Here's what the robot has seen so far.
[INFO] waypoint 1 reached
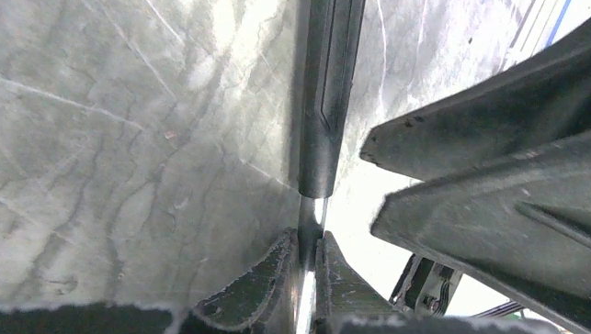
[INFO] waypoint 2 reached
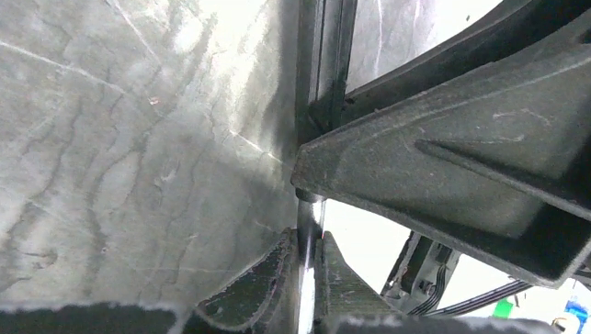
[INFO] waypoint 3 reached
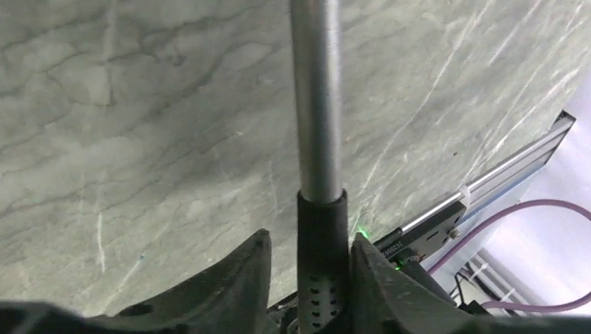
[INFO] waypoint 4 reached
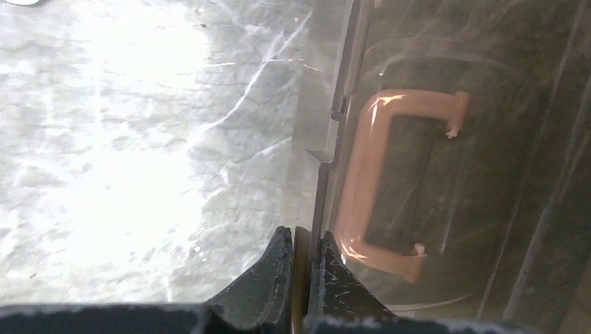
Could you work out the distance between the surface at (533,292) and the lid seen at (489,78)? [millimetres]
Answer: 167
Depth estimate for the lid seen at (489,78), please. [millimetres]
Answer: 243
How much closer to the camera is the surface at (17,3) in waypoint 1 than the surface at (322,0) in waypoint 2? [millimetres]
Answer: 43
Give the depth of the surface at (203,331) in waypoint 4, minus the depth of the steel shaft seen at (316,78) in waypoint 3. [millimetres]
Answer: -59
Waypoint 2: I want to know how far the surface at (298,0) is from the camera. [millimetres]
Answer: 124
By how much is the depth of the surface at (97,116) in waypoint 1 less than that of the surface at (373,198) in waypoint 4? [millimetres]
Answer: 162
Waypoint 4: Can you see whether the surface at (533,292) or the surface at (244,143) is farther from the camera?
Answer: surface at (533,292)
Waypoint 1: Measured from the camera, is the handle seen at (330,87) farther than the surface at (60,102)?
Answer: Yes
